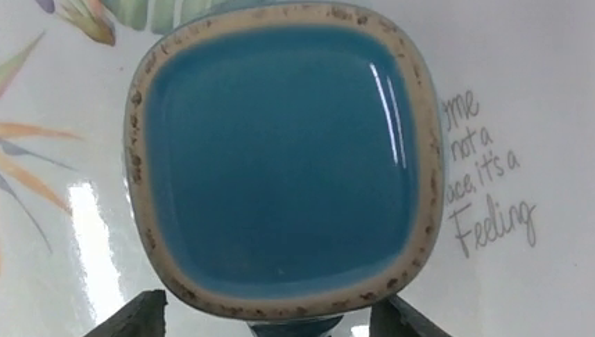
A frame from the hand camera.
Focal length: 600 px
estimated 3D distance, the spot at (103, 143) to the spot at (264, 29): 10cm
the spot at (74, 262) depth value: 20cm
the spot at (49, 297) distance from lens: 20cm
